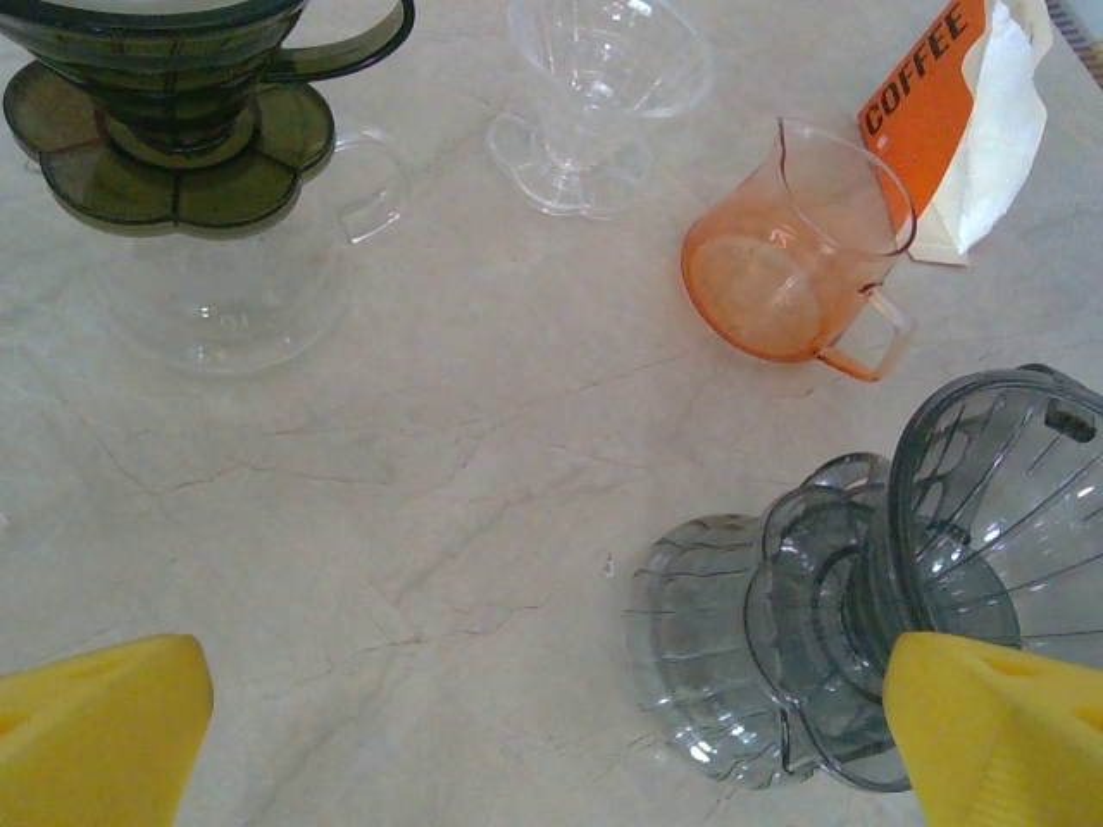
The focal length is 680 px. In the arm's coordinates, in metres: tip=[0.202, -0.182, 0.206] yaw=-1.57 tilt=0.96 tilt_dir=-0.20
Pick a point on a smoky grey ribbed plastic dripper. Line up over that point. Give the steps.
Smoky grey ribbed plastic dripper: at (965, 517)
Where the gripper would land: (403, 732)
Offset right in the picture ≈ 0.144 m
Offset up in the picture ≈ 0.052 m
Picture right, in the arm's axes = (cos(yaw), sin(yaw)) = (cos(-1.57), sin(-1.57)) = (0.001, -1.000)
Picture up, in the arm's axes = (-sin(yaw), cos(yaw)) = (1.000, 0.001)
Move = offset right * picture right + offset up * picture up = 0.144 * (0.001, -1.000) + 0.052 * (1.000, 0.001) = (0.052, -0.144) m
Goal = tip + move = (0.202, -0.182) + (0.052, -0.144) = (0.254, -0.326) m
Length of the move = sqrt(0.052^2 + (-0.144)^2) = 0.153 m
Lined up to begin with (within 0.02 m)? 0.153 >= 0.02, so no
